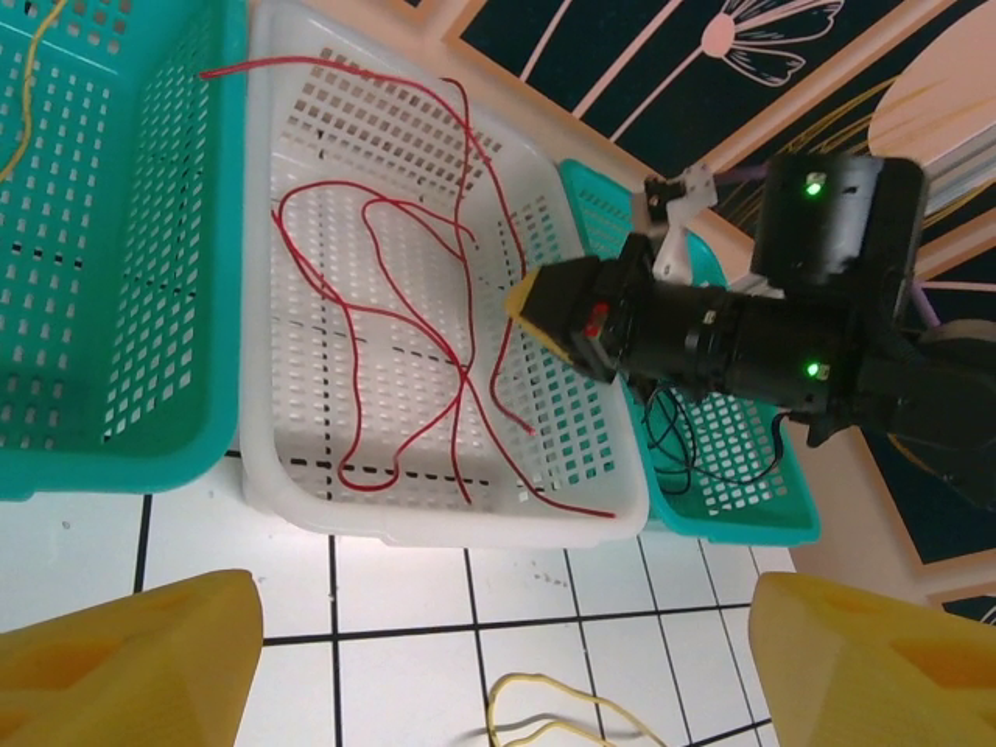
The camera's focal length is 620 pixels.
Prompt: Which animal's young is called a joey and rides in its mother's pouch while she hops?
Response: A kangaroo or wallaby

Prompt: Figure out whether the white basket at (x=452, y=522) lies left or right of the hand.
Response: left

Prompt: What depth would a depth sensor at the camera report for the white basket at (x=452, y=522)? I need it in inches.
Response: around 11.4 in

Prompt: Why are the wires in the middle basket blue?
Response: They aren't blue; they're red.

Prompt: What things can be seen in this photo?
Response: Plastic baskets, coloured wires, a black robot arm, yellow gripper fingers, a tiled surface and patterned fabric

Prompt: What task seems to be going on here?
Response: Robot arms seem to be sorting wires into baskets by colour.

